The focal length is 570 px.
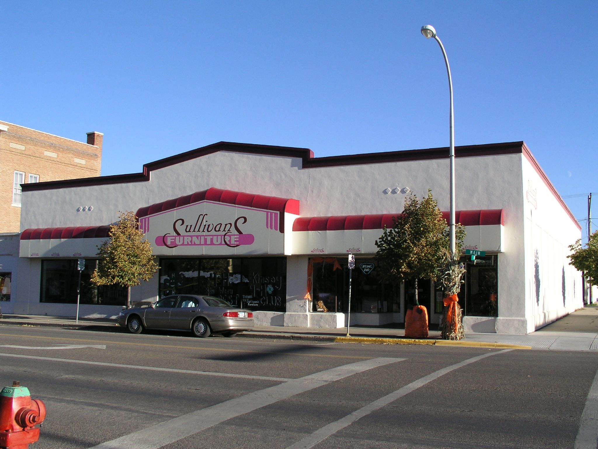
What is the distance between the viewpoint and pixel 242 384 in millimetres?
9570

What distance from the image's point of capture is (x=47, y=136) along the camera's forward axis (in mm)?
39969

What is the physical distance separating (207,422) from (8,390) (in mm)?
3111

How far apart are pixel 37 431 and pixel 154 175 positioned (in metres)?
22.2

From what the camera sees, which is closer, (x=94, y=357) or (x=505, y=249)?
(x=94, y=357)

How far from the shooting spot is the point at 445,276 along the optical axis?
57.8 ft

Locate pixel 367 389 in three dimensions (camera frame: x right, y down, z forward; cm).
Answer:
(109, 261, 909)

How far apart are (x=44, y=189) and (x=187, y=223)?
9.93 metres

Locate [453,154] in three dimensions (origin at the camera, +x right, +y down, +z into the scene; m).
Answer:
(4.70, -2.13, 17.42)

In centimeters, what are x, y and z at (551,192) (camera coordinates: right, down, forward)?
(1172, -150, 2658)

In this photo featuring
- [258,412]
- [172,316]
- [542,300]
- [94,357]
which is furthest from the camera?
[542,300]

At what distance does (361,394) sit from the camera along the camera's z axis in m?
8.72

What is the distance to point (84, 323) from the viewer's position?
23.7 metres

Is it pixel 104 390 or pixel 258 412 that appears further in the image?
pixel 104 390

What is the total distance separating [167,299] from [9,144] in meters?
24.1

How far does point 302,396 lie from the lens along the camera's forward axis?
8.55 meters

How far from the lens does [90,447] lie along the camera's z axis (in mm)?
6176

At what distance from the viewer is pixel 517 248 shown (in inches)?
755

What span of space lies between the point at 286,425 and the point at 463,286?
567 inches

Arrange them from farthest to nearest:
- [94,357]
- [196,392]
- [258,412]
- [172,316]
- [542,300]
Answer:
[542,300] > [172,316] > [94,357] > [196,392] > [258,412]

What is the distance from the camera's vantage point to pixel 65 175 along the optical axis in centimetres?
4128

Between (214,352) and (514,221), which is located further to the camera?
(514,221)

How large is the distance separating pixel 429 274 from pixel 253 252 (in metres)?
6.99
